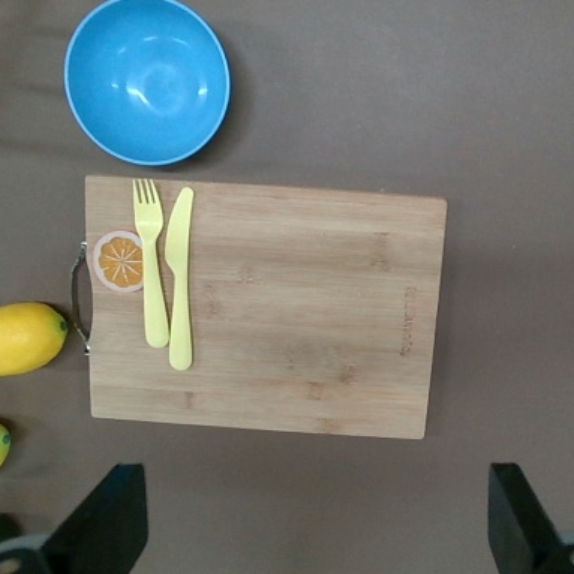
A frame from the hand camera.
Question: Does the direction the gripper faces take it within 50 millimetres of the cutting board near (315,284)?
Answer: yep

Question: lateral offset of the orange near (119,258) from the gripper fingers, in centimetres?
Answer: left: 20.8 centimetres

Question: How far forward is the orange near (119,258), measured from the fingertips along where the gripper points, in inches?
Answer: 14.7 inches

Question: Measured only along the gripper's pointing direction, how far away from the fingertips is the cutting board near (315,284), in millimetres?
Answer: 379 millimetres

